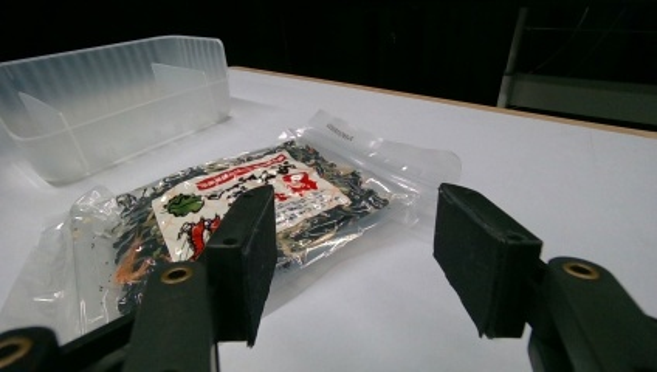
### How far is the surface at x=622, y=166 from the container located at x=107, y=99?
22.0 inches

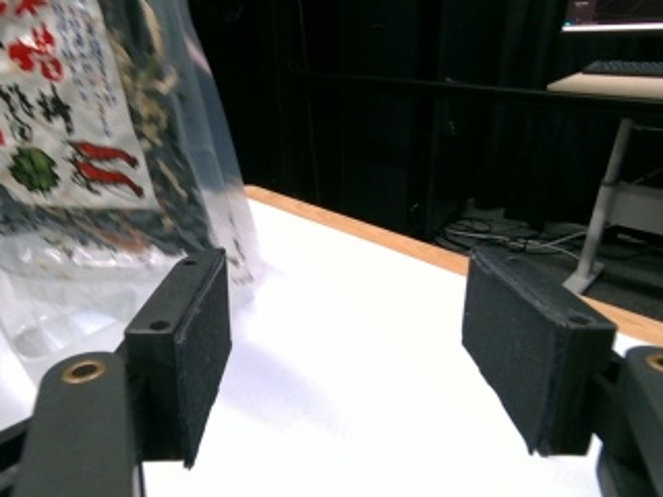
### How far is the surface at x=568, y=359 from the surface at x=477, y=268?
1.1 inches

